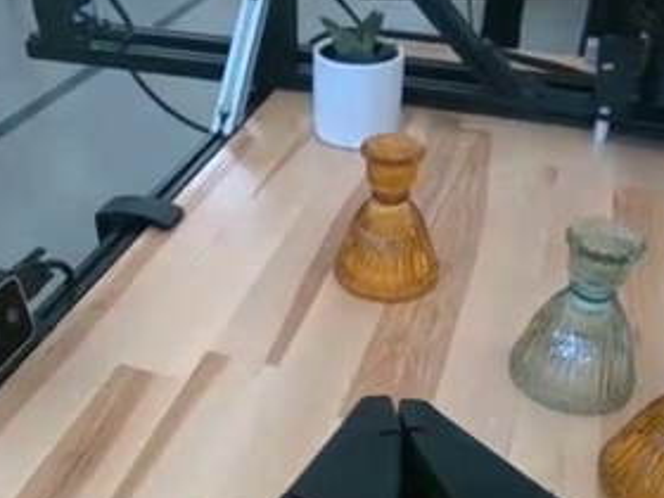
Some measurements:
[INFO] distance from camera to the surface at 354,309: 0.472 metres
[INFO] the surface at 397,22–the surface at 586,449 distance: 0.632 metres
[INFO] deeper object, the surface at 88,131 vs the surface at 397,22: the surface at 88,131
[INFO] sensor-to-surface at 629,198 distance: 0.585 metres
[INFO] distance the surface at 629,198 to the surface at 88,131: 2.094 metres
[INFO] camera depth of the surface at 425,58: 0.756 metres
[INFO] distant one of the surface at 586,449, the surface at 584,10: the surface at 584,10
